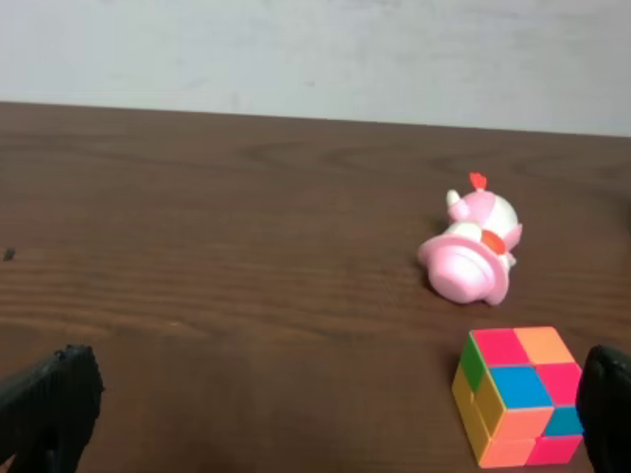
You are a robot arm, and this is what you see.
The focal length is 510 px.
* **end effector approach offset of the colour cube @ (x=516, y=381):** 4 in.
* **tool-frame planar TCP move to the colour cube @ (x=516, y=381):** Right 4 in / down 5 in.
